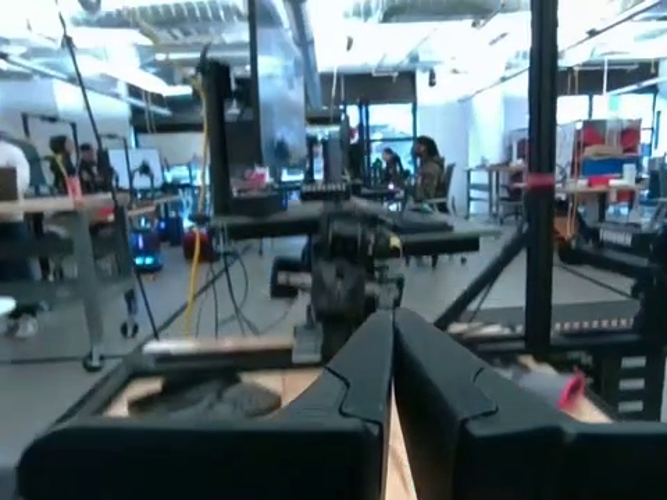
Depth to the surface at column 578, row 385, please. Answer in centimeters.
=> 66.3cm
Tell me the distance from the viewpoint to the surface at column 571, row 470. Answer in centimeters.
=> 3.6cm
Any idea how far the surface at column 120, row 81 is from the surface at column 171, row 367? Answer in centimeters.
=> 483.2cm
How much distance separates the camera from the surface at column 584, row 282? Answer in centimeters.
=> 347.6cm
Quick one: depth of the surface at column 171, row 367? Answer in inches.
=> 32.6in
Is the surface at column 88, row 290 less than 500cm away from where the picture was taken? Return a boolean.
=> True
